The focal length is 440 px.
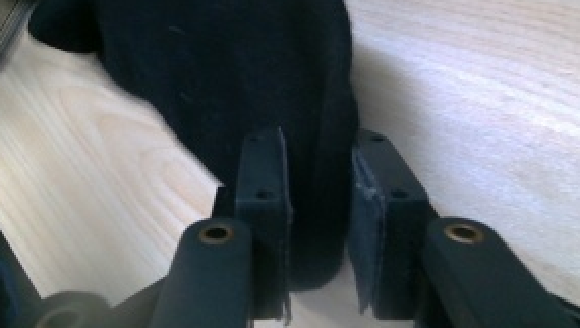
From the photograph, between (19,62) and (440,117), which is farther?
(19,62)

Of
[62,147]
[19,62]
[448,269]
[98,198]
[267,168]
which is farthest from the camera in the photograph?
[19,62]

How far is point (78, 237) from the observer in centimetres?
17.7

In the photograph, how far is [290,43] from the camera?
0.427ft

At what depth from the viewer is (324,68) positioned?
0.117 m

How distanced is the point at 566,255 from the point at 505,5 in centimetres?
6.3

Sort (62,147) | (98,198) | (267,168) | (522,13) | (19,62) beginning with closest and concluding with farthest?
(267,168), (522,13), (98,198), (62,147), (19,62)

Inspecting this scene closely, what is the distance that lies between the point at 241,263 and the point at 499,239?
0.126ft

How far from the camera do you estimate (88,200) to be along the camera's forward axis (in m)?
0.180

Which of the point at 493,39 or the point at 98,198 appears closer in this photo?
the point at 493,39

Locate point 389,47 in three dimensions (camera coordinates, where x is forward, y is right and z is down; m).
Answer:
(0.128, 0.029, -0.034)

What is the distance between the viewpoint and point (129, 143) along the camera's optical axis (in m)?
0.176

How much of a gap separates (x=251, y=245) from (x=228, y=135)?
7.3cm

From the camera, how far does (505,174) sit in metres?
0.104

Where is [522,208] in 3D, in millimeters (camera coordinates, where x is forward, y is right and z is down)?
(101, 51, 10)

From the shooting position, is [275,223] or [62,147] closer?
[275,223]

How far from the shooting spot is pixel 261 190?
75mm

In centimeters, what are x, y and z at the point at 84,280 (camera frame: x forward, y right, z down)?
(16.8, -7.8, 4.4)

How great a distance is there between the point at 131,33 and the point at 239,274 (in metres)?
0.147

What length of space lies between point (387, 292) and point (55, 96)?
7.85 inches

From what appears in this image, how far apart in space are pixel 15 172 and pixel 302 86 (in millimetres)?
172

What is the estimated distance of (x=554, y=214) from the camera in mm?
97

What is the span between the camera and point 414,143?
0.117 m
